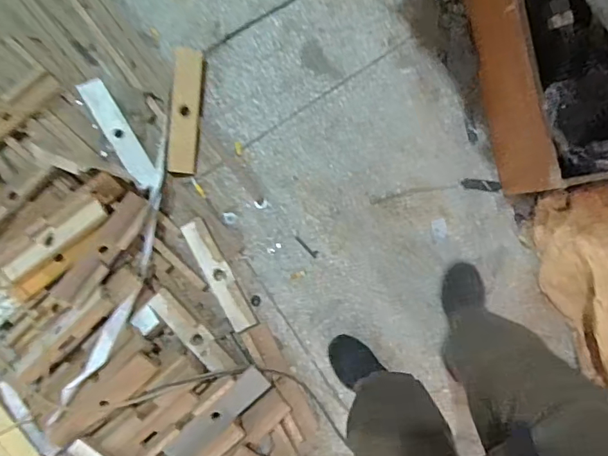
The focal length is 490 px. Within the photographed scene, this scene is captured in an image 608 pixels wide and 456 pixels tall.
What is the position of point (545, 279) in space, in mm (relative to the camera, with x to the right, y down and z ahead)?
(588, 126, 1200)

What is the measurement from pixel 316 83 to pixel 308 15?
0.565ft

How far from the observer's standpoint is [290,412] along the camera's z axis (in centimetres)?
121.2

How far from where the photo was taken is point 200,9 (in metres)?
1.25

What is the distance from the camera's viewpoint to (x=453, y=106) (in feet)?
4.03

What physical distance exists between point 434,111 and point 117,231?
2.715 ft

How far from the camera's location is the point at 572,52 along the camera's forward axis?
3.291 ft

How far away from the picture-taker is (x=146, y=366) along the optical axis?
3.780 feet

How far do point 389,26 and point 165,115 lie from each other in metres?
0.60

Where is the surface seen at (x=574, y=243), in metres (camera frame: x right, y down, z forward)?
(0.601, 0.035, 1.098)

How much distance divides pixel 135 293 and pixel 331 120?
649 millimetres

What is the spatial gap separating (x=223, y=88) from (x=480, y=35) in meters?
0.64

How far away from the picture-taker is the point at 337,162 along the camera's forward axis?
123.5cm

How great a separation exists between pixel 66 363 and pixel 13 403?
0.624 feet

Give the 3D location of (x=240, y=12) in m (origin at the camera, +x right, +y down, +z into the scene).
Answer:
(-0.162, -0.548, 1.244)

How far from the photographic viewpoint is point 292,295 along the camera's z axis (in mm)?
1239

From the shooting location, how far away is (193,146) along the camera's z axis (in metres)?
1.22

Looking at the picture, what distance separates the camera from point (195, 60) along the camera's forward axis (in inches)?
47.34
